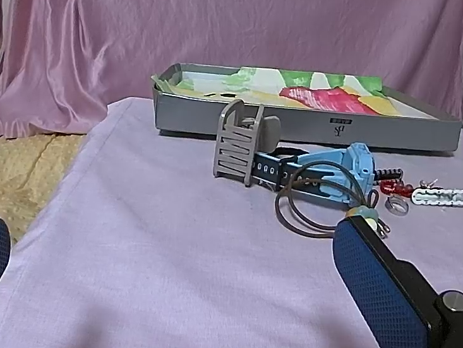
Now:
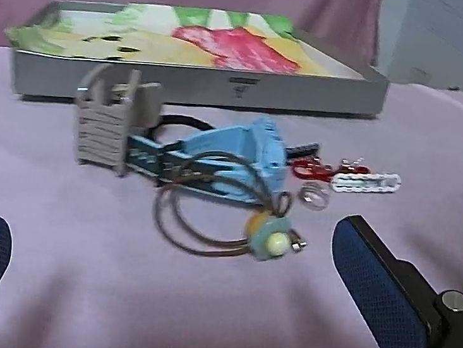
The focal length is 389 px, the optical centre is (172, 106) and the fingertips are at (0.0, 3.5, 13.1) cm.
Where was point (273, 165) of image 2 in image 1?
[364, 171]
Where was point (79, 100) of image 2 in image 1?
[217, 126]
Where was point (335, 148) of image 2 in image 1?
[415, 172]
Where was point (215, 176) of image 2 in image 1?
[321, 180]
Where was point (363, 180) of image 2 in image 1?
[438, 195]
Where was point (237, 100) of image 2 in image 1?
[336, 138]
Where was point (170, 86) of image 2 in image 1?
[284, 124]
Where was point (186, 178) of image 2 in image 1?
[299, 183]
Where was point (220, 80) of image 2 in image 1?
[323, 120]
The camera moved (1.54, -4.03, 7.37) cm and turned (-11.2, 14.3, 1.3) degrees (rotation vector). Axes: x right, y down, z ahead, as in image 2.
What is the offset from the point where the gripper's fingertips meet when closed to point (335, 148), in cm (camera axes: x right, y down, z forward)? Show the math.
Match in image 1: (415, 172)
Lens distortion: too large to triangulate
Depth by eye ≈ 30.2 cm
Right of the camera ≈ 13.6 cm
Down from the camera ≈ 3.4 cm
From the fingertips = (right, down, depth) - fingertips = (13.6, 3.4, 30.2) - (0.0, 3.5, 13.1) = (13.6, -0.1, 17.1) cm
Between the fingers? no
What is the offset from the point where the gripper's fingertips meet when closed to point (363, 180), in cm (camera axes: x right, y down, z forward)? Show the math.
Match in image 1: (438, 195)
Lens distortion: too large to triangulate
Depth by eye ≈ 25.3 cm
Right of the camera ≈ 13.8 cm
Down from the camera ≈ 5.3 cm
From the fingertips = (right, down, depth) - fingertips = (13.8, 5.3, 25.3) - (0.0, 3.5, 13.1) = (13.8, 1.8, 12.2) cm
Between the fingers? no
